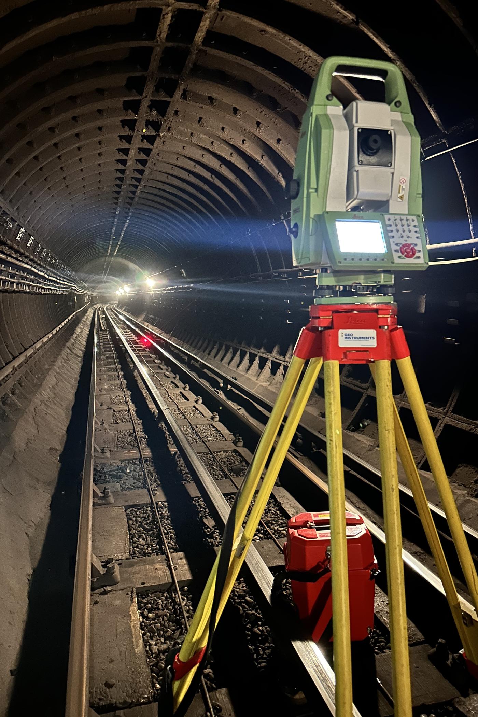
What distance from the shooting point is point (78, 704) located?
2576mm

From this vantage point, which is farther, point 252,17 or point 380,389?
point 252,17

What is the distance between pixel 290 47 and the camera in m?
6.19

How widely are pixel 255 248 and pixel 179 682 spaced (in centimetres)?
1096

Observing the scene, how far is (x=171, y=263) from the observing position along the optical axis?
80.0 ft

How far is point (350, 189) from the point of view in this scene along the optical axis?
2.20 metres

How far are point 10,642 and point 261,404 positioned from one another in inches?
274

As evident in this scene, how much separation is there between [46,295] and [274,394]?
463 inches

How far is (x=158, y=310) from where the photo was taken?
3183 centimetres

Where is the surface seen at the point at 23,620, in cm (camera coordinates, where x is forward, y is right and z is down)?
(354, -161, 195)

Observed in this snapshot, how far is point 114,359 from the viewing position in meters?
18.2

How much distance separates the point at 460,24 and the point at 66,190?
1073 centimetres

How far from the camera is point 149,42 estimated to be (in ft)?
20.6

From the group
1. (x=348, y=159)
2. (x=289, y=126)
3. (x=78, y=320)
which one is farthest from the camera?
(x=78, y=320)

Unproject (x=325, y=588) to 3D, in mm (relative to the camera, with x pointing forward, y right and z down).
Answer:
(3027, 551, 1467)

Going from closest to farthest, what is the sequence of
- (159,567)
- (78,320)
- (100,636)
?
(100,636) → (159,567) → (78,320)

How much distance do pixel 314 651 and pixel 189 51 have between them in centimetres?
738

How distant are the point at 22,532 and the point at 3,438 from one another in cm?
178

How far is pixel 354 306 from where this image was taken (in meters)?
2.06

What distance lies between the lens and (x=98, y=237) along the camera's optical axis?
2406 centimetres

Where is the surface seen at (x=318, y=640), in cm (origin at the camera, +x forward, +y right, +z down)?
(306, 51, 181)

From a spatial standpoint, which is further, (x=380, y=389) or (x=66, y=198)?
(x=66, y=198)

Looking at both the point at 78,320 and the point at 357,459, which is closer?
the point at 357,459
